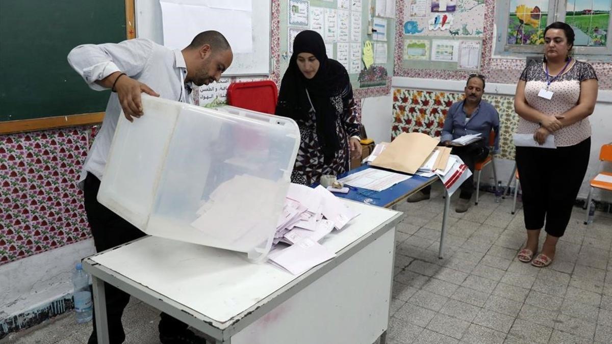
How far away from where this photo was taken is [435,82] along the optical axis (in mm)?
4840

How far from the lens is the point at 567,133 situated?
9.15 feet

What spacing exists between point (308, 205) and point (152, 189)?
63 cm

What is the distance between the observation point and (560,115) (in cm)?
279

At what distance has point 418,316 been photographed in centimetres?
251

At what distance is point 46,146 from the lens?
2.27m

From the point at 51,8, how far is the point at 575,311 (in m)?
3.06

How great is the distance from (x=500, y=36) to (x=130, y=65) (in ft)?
12.7

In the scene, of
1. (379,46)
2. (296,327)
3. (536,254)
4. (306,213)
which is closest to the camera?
(296,327)

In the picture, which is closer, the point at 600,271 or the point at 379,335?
the point at 379,335

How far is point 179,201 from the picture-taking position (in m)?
1.24

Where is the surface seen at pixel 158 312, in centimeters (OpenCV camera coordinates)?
(-77, 73, 246)

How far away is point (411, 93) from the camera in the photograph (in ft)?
16.6

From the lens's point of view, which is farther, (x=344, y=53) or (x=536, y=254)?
(x=344, y=53)

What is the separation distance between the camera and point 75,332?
2.34 metres

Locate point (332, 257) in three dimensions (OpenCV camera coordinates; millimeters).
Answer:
(82, 267, 1480)

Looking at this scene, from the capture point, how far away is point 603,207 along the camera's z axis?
4.18 meters

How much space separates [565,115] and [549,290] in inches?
40.7

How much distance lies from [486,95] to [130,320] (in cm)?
375

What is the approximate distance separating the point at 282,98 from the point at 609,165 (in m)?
3.12

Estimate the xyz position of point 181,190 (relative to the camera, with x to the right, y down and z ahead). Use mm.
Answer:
(-323, 48, 1229)

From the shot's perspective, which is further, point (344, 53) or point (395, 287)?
point (344, 53)

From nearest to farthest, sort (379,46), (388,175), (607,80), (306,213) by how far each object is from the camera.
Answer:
(306,213) < (388,175) < (607,80) < (379,46)
